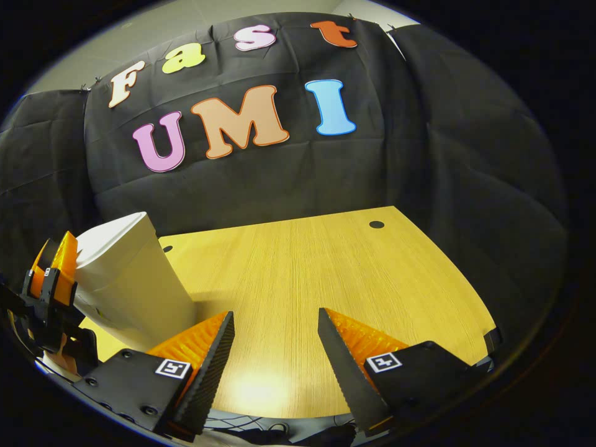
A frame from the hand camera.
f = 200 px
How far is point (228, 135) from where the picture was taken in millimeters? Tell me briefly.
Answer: The range from the camera to point (228, 135) is 874 mm.
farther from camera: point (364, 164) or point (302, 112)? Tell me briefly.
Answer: Ranking point (364, 164) and point (302, 112) by depth, the farther comes out as point (364, 164).
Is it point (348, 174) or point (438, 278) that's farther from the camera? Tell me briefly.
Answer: Comparing point (438, 278) and point (348, 174), the more distant object is point (348, 174).
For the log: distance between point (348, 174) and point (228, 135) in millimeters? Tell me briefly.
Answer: In the real scene, point (348, 174) and point (228, 135) are separated by 633 mm, point to point.
